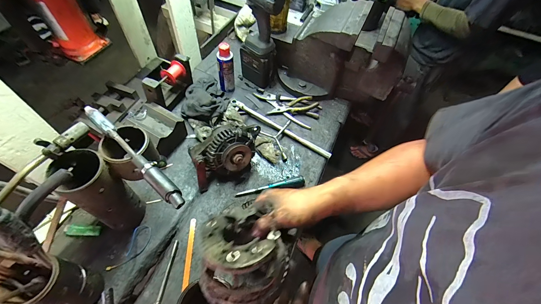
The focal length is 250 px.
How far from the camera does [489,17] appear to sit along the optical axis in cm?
77.5

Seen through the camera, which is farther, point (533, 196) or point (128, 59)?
point (128, 59)

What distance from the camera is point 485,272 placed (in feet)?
0.618

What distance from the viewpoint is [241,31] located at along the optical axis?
1014 mm

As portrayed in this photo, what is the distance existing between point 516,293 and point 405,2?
1156 mm

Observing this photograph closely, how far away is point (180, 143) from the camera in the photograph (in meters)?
0.744

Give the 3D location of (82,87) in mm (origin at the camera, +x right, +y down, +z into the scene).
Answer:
(-1388, -476, 1819)

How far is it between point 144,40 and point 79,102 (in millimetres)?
405

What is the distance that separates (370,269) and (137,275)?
1.625 ft

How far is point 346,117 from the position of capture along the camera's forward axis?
86.8 cm

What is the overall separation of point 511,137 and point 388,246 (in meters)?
0.180

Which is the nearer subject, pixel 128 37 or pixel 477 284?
pixel 477 284

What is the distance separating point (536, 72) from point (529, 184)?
1.025 metres

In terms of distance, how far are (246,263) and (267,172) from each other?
448 mm

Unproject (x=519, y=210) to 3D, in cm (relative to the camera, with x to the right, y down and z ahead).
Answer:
(19.3, 4.5, 19.0)

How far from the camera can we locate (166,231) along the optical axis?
611 mm

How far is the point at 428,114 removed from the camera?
1946 mm

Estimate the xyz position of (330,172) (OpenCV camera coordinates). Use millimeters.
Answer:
(494, 168, 2037)

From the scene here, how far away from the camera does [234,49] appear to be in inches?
40.57

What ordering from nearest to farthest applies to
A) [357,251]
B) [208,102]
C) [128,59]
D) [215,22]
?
[357,251] < [208,102] < [215,22] < [128,59]

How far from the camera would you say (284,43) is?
0.807 metres

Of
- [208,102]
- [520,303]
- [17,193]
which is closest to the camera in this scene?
[520,303]
